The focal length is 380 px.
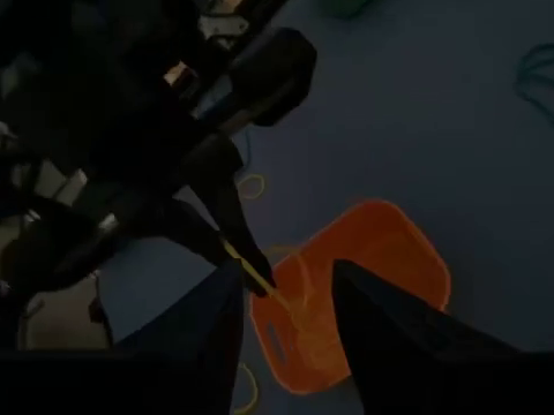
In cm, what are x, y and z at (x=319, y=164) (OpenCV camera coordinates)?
(4.7, -4.9, 42.4)

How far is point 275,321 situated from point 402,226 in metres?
0.141

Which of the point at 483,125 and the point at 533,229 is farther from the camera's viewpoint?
the point at 483,125

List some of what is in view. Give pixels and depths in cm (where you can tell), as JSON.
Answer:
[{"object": "orange basket", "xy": [390, 259], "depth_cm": 33.5}, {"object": "yellow band", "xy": [255, 277]}]

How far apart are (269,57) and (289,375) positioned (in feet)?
0.802

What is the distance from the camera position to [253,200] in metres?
0.461

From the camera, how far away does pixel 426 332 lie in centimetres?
6.5

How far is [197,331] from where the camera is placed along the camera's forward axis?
2.46 inches

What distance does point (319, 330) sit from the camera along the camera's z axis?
34.7cm

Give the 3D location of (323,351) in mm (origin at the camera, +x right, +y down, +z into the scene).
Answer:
(42, 130, 338)

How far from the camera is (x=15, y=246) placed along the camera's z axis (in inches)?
7.07

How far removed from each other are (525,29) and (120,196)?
37.8 centimetres

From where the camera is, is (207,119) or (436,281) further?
(436,281)

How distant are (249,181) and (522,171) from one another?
0.286 meters

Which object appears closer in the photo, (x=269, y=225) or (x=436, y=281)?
(x=436, y=281)

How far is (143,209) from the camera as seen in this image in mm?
182

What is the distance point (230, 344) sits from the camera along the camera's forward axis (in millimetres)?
81

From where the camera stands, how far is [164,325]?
6.4 centimetres
